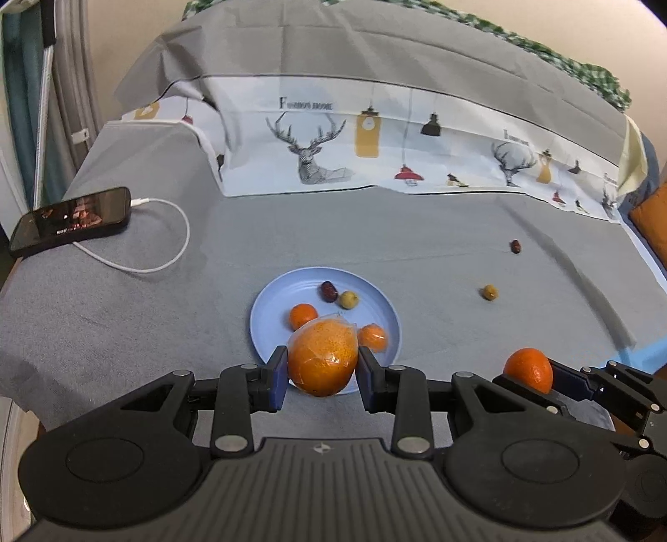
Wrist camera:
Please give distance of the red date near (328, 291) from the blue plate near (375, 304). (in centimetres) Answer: About 7.1 centimeters.
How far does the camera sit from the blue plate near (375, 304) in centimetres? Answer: About 44.4 centimeters.
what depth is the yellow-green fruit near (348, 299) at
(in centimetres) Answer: About 43.4 centimeters.
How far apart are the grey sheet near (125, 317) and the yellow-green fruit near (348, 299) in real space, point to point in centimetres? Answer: About 29.0 centimeters.
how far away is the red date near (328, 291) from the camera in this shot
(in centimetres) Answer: About 44.1 centimeters.
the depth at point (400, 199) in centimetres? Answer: About 65.9 centimeters.
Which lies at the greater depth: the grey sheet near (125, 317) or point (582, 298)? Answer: Point (582, 298).
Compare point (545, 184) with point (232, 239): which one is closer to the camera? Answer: Point (232, 239).
